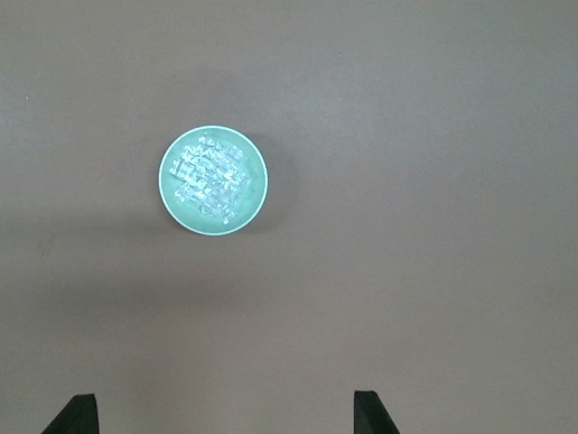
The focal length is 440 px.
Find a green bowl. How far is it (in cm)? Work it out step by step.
Location: (188, 214)
Edges: (159, 180), (267, 180)
Size in pixels = 267 − 159 = 108 px
Real size ≈ 13.5 cm
Distance = focal length × real size / size in pixels = 440 × 13.5 / 108 = 55.0 cm
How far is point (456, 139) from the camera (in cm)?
57.5
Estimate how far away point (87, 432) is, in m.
0.140
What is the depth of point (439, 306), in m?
0.622
